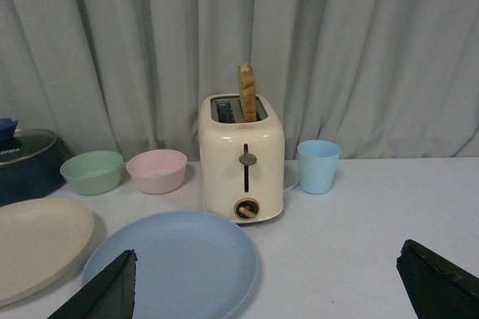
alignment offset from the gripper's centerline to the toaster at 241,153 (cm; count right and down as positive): [+0.9, +12.6]
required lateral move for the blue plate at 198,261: left
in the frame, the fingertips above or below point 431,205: below
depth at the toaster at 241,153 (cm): 45.4
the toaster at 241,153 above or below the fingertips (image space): above
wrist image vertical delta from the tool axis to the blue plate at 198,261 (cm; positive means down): +25.8
